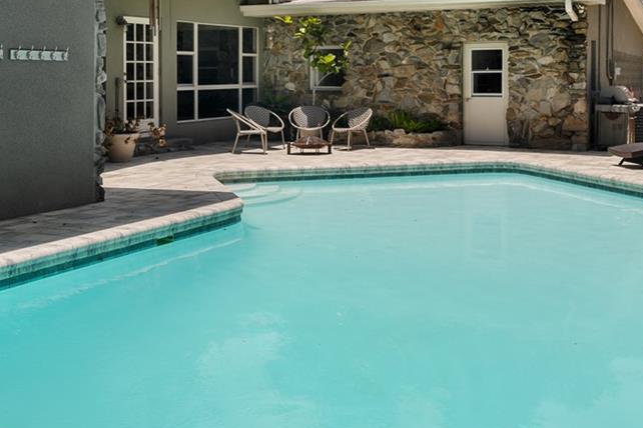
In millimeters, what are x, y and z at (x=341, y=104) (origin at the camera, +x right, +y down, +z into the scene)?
(421, -2262, 15497)

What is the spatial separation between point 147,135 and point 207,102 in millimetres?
2023

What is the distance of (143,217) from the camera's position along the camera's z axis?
802cm

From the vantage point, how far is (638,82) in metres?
18.3

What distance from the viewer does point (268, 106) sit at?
52.6 feet

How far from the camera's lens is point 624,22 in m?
16.4

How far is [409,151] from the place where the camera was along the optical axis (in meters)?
13.7

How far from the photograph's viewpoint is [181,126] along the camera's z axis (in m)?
14.6

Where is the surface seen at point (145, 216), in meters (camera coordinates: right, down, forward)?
(-1.75, -0.02, 8.07)

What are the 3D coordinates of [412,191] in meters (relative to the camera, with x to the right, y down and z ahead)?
(1.32, -0.36, 11.06)

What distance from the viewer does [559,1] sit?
42.0 feet

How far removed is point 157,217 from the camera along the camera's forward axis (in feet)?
26.2

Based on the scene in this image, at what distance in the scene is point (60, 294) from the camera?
6429 millimetres
